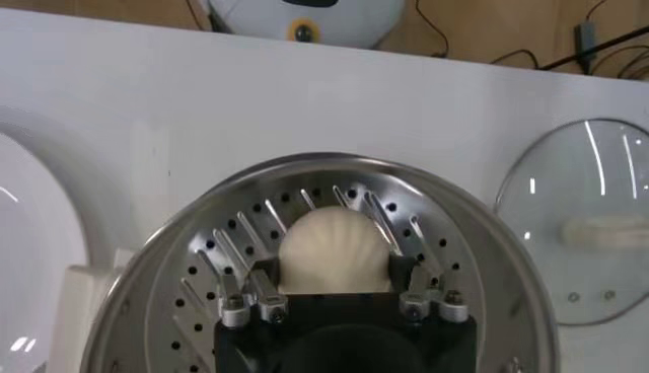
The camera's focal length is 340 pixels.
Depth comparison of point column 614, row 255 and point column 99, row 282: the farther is point column 614, row 255.
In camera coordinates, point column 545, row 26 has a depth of 125.7 centimeters.
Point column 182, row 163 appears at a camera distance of 39.5 centimeters.
